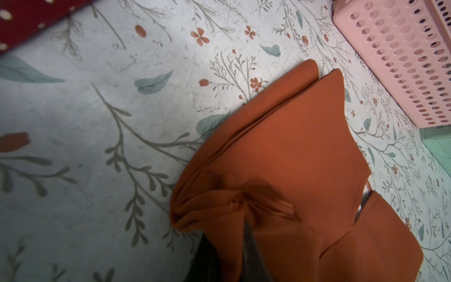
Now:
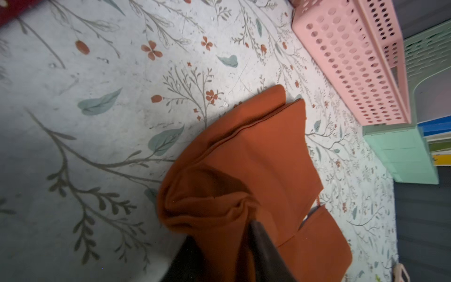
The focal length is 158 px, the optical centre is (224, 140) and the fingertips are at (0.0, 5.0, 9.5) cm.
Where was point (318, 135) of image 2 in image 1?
[369, 135]
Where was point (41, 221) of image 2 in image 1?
[97, 194]
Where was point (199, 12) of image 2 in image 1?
[242, 3]
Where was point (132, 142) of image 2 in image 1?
[181, 124]
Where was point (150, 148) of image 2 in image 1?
[198, 131]
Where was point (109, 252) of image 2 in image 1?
[157, 238]
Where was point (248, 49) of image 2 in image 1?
[290, 40]
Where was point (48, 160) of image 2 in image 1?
[107, 133]
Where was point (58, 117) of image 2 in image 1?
[117, 94]
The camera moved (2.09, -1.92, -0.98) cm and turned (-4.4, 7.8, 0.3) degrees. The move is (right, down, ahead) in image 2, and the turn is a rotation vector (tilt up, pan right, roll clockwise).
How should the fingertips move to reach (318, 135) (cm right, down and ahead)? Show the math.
Match in image 1: (369, 135)
Lens distortion: small
Without the rotation = (369, 135) rotated by (4.4, -7.8, -0.3) degrees = (334, 123)
Parallax in x = 334 - 318 = 16 px
Pixels from centre = 334 - 224 = 110 px
Depth = (focal length * move right - pixels from centre * move ahead) / parallax = (158 * 2.09 - 110 * (-0.98)) / 16 = (330.22 - (-107.8)) / 16 = 438.02 / 16 = 27.4 cm
Right of the camera = (x - centre x) * depth / focal length = (318 - 224) * 27.4 / 158 = 16.3 cm
Down from the camera = (y - centre y) * depth / focal length = (135 - 140) * 27.4 / 158 = -0.9 cm
Offset = (right, down, depth) - fingertips = (16.3, -0.9, 27.4) - (0.0, 5.0, 9.5) = (16.3, -5.9, 17.9) cm
Between the fingers? no
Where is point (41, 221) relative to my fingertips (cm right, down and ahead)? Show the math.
Match in image 1: (97, 194)
Lens distortion: small
Without the rotation = (97, 194) rotated by (4.4, -7.8, -0.3) degrees = (61, 188)
Parallax in y = 188 - 221 = -33 px
Pixels from centre = 188 - 140 = 48 px
Depth = (focal length * move down - pixels from centre * move ahead) / parallax = (158 * (-1.92) - 48 * (-0.98)) / (-33) = (-303.36 - (-47.04)) / (-33) = -256.32 / (-33) = 7.8 cm
Right of the camera ≈ -9.0 cm
Down from the camera ≈ 3.7 cm
Offset = (right, down, depth) - fingertips = (-9.0, 3.7, 7.8) - (0.0, 5.0, 9.5) = (-9.0, -1.3, -1.7) cm
Between the fingers? no
